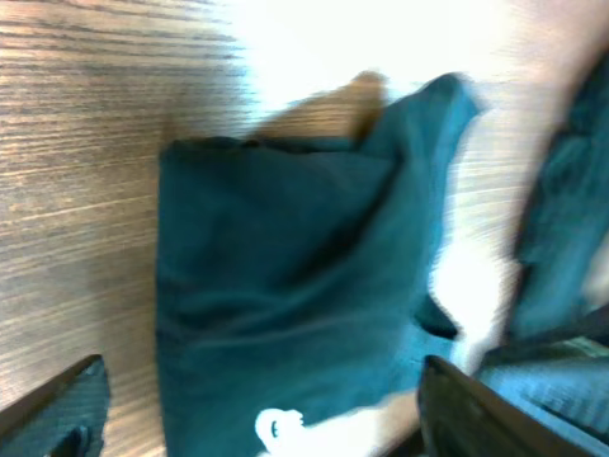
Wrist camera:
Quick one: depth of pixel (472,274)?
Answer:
I'd estimate 38.7 centimetres.
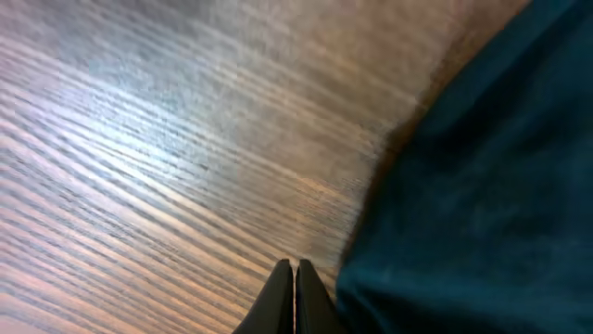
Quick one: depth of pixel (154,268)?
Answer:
I'd estimate 11.7 centimetres.
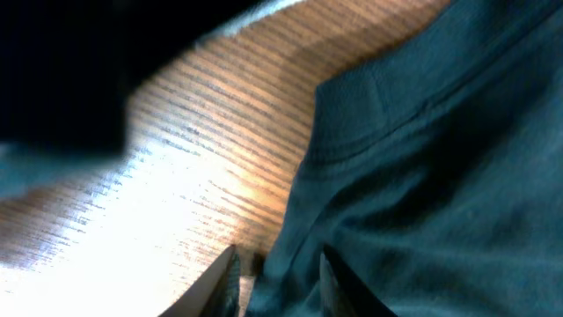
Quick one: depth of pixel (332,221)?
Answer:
I'd estimate 9.4 centimetres.
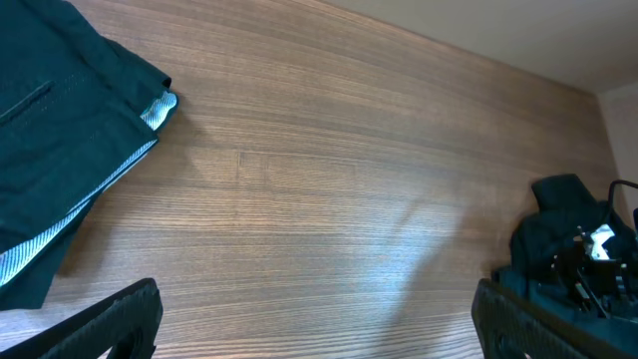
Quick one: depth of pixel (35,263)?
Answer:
I'd estimate 25.7 centimetres.
